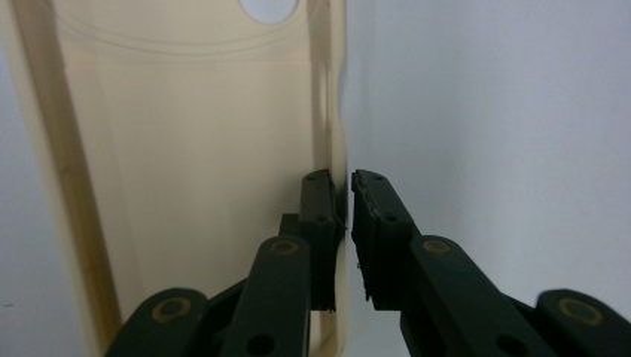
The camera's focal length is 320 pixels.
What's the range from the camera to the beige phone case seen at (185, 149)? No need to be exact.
8 centimeters.
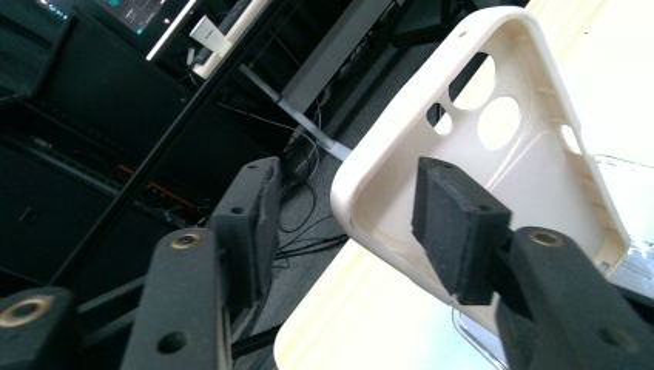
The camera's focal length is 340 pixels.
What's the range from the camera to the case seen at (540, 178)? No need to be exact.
13 centimeters.
